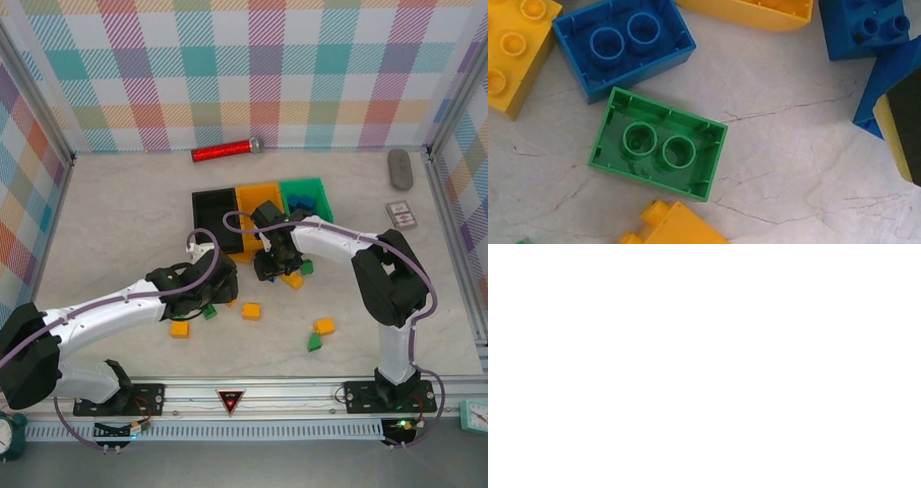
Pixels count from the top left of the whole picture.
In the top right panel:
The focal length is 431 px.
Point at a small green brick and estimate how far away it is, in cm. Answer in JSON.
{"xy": [660, 143], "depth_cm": 17.7}
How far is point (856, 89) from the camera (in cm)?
21.2
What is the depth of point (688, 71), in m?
0.194
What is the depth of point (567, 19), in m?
0.164
